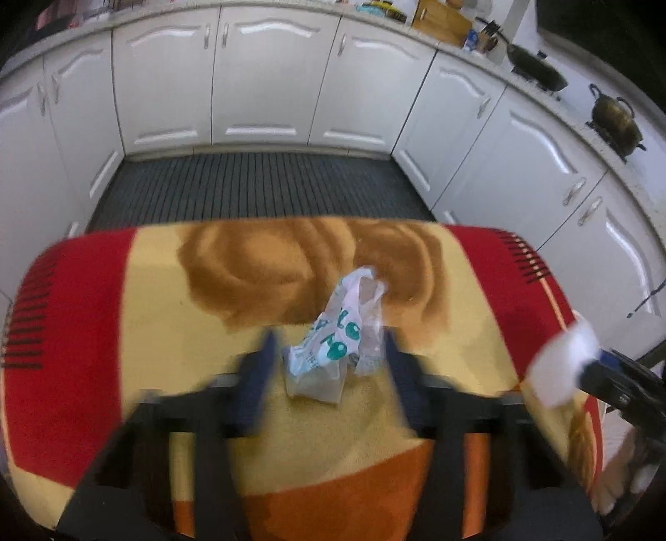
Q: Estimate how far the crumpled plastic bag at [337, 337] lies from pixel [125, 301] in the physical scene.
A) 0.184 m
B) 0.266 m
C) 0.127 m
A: C) 0.127 m
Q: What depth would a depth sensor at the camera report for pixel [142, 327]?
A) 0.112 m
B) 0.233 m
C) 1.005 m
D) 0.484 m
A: A) 0.112 m
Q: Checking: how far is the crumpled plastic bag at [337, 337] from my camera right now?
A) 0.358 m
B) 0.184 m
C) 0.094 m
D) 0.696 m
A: C) 0.094 m
